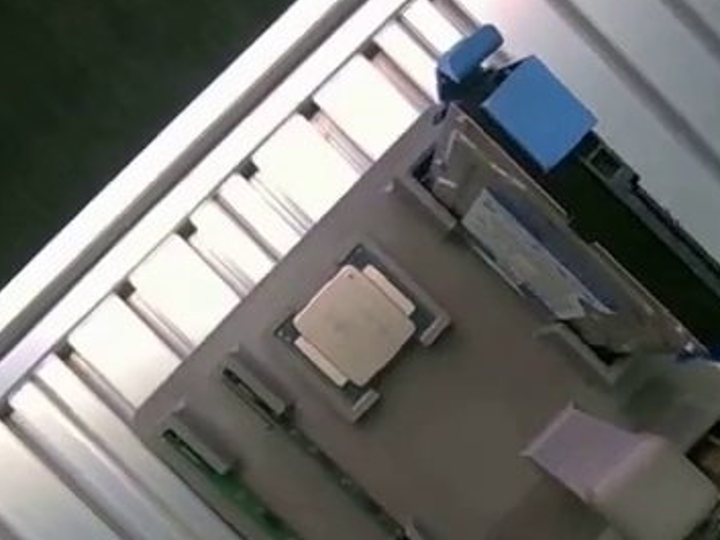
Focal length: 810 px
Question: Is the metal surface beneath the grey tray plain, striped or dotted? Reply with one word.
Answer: Striped

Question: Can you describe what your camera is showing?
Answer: I see a grey tray holding a processor, green circuit boards in slots and a part in a clear bag, all resting on a surface of pale metal rollers or slats, with a blue object at the upper right.

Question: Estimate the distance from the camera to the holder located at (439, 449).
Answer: 36 centimetres

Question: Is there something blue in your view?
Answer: Yes, there is a blue object near the upper right.

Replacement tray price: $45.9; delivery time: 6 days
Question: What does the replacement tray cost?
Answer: $45.9

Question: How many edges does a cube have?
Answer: Twelve edges

